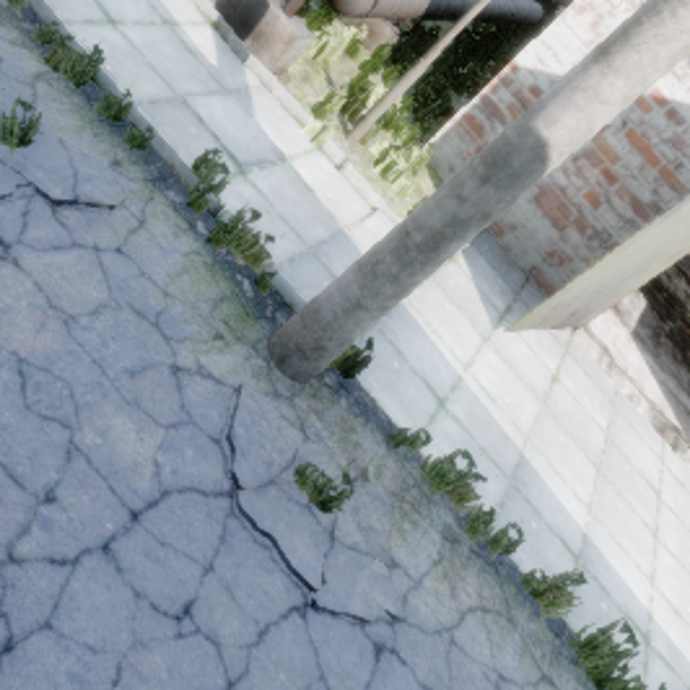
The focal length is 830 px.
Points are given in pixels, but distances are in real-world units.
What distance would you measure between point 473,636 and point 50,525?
137 inches

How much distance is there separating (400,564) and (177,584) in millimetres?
2121

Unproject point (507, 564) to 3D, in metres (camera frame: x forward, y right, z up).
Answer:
(7.29, 1.35, -1.89)

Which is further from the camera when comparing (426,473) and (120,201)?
(426,473)

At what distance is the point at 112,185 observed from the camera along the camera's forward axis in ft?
20.6

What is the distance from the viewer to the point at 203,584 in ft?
15.5

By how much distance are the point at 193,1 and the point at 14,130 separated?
5008 mm

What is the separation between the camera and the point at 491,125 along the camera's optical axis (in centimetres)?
1218

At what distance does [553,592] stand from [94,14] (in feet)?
22.4

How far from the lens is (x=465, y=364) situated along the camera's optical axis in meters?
9.19

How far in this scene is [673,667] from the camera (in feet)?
27.3

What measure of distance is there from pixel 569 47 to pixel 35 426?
31.2 feet

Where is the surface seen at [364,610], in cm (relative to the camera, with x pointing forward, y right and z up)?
(552, 10, -177)

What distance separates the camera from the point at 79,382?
16.3 feet

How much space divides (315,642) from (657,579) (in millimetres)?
5553

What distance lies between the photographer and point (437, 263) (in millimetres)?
5973

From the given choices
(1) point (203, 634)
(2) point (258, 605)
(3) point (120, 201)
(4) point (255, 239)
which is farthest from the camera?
(4) point (255, 239)

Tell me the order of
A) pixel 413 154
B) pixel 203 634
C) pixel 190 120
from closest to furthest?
pixel 203 634
pixel 190 120
pixel 413 154

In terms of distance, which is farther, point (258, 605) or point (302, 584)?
point (302, 584)

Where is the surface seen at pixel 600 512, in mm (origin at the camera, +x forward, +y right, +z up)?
(9346, 2717, -1834)

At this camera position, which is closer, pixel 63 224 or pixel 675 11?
pixel 675 11

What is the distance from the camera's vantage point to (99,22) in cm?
798

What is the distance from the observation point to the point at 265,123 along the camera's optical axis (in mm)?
9326
